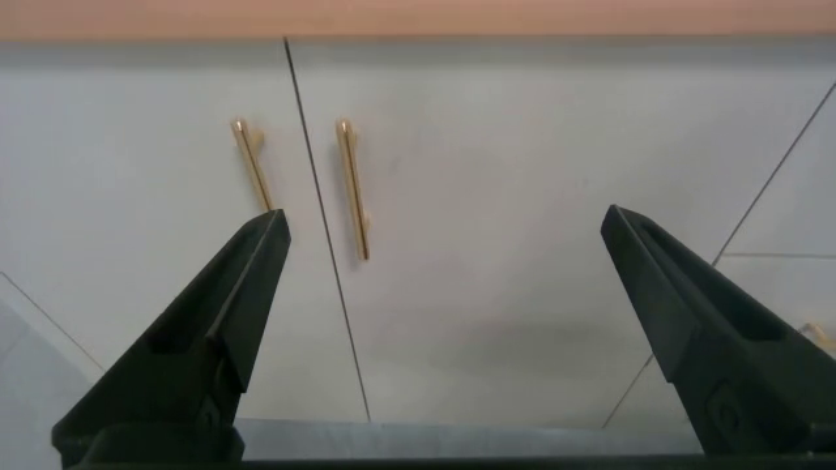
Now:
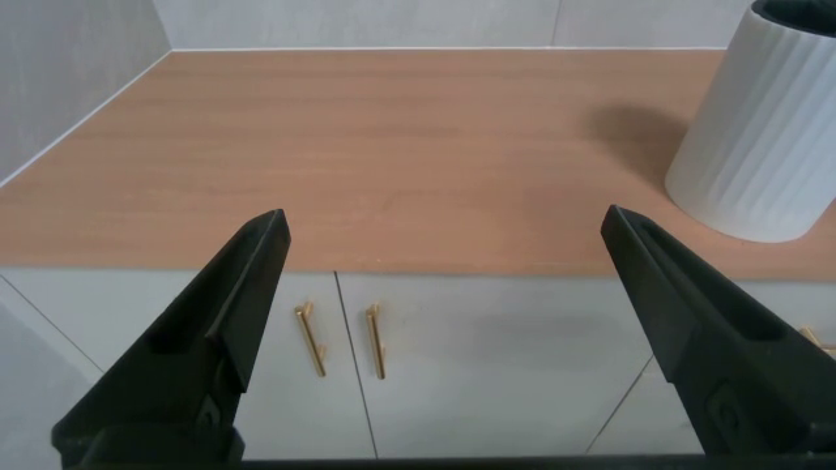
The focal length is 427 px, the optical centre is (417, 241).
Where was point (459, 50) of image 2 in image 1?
out of view
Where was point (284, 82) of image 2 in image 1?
out of view
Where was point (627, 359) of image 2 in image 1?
[704, 236]
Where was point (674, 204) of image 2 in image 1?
out of view
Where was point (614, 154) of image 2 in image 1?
out of view
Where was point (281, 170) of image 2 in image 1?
out of view
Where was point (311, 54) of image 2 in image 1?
out of view
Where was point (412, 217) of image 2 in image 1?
out of view
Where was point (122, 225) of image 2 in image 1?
out of view
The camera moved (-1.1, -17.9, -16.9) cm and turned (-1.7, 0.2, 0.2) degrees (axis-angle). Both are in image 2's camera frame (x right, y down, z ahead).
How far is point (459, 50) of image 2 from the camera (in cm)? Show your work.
Match in image 1: out of view, so can't triangulate
Estimated depth ≈ 84.9 cm
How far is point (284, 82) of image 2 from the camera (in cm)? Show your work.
Match in image 1: out of view, so can't triangulate
Estimated depth ≈ 73.7 cm
